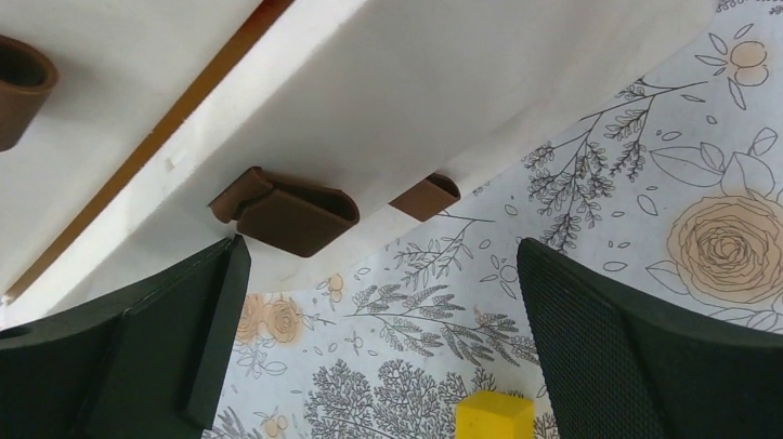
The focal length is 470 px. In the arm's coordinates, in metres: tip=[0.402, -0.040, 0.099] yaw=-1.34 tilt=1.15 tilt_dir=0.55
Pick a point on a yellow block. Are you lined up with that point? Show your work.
Yellow block: pixel (494, 416)
Spot straight below the gripper: (379, 243)
Offset right in the image ≈ 0.009 m
Offset up in the image ≈ -0.067 m
Image right, in the arm's axes = (cos(yaw), sin(yaw)) = (cos(-1.34), sin(-1.34)) = (0.229, -0.973)
Image up, in the arm's axes = (-sin(yaw), cos(yaw)) = (0.973, 0.229)
Move = offset right × image right + offset up × image up = 0.009 × (0.229, -0.973) + (-0.067) × (0.973, 0.229) = (-0.063, -0.024) m
Target = tip + move = (0.402, -0.040) + (-0.063, -0.024) = (0.339, -0.064) m
Distance to move = √((-0.063)² + (-0.024)²) = 0.067 m
Lined up (within 0.02 m)? 0.067 ≥ 0.02, so no
